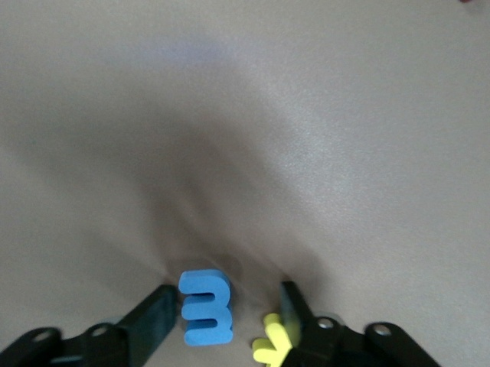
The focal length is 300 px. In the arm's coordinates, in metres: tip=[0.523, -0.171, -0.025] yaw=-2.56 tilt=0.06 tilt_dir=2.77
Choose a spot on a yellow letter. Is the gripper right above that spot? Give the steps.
Yellow letter: at (272, 345)
Where the gripper would land: (227, 292)
Offset right in the picture ≈ 0.023 m
Offset up in the picture ≈ -0.018 m
Picture right, in the arm's axes = (cos(yaw), sin(yaw)) = (cos(-2.56), sin(-2.56)) = (-0.836, -0.549)
Picture up, in the arm's axes = (-sin(yaw), cos(yaw)) = (0.549, -0.836)
Move = offset right · picture right + offset up · picture up = 0.023 · (-0.836, -0.549) + (-0.018) · (0.549, -0.836) = (-0.029, 0.002) m
Target = tip + move = (0.523, -0.171) + (-0.029, 0.002) = (0.494, -0.169) m
Length of the move = √((-0.029)² + 0.002²) = 0.029 m
Lined up (within 0.02 m)? 0.029 ≥ 0.02, so no
